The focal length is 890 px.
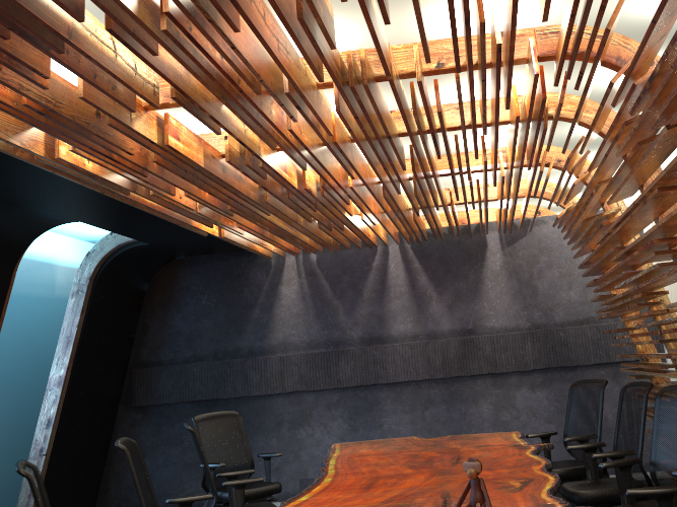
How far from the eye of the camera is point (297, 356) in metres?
11.3

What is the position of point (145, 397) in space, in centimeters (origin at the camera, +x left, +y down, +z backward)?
(237, 174, -1155)

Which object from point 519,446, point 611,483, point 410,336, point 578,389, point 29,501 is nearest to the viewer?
point 611,483

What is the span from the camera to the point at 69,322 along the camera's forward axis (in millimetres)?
10091

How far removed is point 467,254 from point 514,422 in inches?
79.5

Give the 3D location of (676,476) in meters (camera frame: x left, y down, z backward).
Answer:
(-1.84, 1.20, -5.05)

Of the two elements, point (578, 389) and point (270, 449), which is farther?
point (270, 449)

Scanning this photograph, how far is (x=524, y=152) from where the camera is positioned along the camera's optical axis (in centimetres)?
646

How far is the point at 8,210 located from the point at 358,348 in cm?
493

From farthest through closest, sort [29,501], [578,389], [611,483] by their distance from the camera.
[29,501]
[578,389]
[611,483]

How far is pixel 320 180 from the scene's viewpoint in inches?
279

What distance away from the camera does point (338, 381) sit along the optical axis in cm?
1118

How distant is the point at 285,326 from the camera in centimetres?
1138

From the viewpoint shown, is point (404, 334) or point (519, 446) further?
point (404, 334)

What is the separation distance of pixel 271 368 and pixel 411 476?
5.51m

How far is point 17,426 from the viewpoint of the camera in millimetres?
10859

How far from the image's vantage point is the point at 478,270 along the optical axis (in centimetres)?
1106

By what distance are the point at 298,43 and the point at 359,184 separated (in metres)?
3.93

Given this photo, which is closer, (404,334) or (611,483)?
(611,483)

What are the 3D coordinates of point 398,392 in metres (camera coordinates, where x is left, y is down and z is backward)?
(-0.72, 1.64, -11.07)

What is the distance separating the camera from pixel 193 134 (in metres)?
5.92

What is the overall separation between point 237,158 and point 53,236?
6.53 m

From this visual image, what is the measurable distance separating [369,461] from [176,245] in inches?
171
